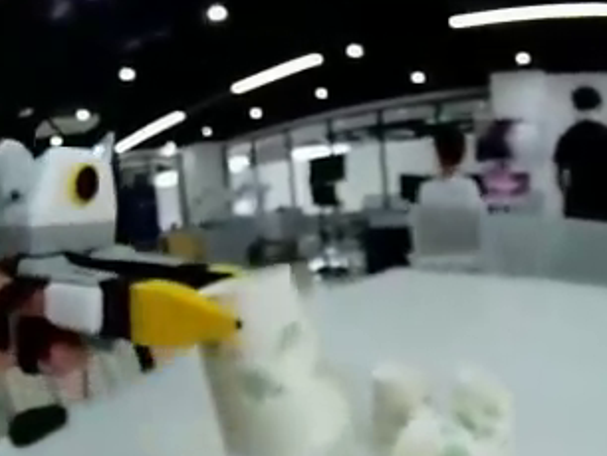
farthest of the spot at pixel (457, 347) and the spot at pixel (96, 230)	The spot at pixel (457, 347)
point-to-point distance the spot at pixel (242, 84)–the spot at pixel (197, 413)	503.7 centimetres
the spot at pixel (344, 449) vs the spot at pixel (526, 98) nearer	The spot at pixel (344, 449)
